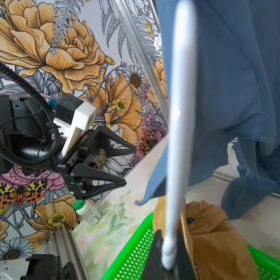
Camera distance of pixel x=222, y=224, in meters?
0.257
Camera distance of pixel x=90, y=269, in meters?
0.476
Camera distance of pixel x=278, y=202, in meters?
0.326
